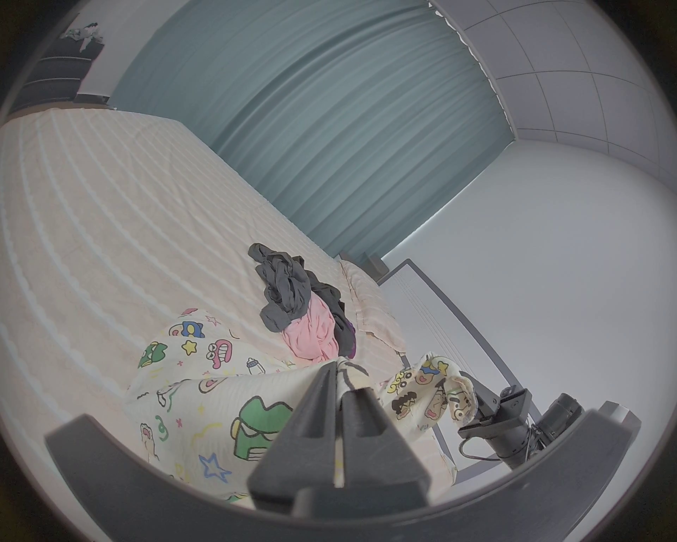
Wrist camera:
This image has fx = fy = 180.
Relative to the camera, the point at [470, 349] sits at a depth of 775 mm.
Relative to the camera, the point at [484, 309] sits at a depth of 852 mm.
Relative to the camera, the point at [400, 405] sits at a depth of 206 mm.
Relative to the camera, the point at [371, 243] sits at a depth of 1773 mm.
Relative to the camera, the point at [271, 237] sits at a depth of 786 mm.
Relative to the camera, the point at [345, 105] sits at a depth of 1103 mm.
